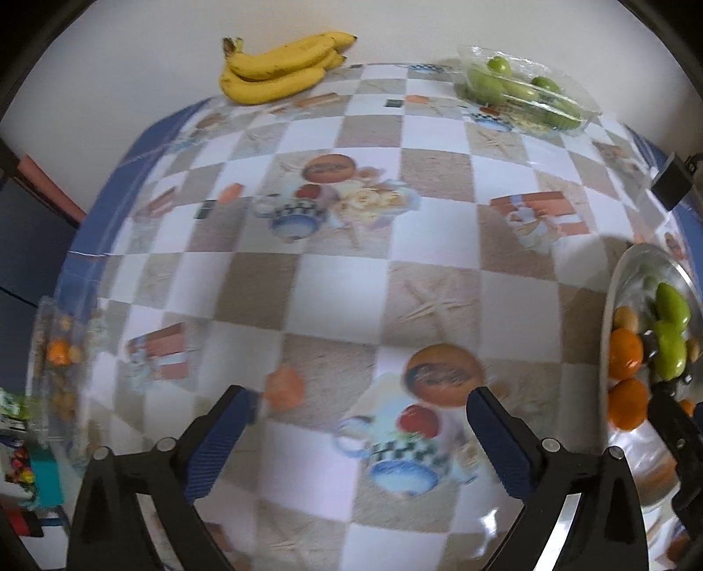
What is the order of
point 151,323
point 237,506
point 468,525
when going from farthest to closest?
point 151,323 → point 237,506 → point 468,525

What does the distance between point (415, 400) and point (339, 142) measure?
0.808 feet

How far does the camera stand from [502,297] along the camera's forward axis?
0.17 metres

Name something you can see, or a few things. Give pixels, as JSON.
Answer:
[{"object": "bowl", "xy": [615, 281]}]

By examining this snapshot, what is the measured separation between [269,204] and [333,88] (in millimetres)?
229

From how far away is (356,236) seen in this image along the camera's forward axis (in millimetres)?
200

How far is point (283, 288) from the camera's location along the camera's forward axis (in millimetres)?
196

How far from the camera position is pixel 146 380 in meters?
0.19

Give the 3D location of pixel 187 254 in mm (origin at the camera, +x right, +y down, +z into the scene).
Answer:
(-165, -53, 224)

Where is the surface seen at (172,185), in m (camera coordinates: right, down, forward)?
(-0.244, -0.164, 0.269)

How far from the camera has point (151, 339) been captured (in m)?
0.20

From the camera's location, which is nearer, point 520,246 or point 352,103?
point 520,246

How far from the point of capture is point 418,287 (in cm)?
18.1

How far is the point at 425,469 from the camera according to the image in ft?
0.47

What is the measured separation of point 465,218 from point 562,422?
170 millimetres

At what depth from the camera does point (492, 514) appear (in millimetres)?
124

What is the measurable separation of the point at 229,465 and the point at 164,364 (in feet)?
0.35

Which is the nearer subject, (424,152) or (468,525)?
(468,525)
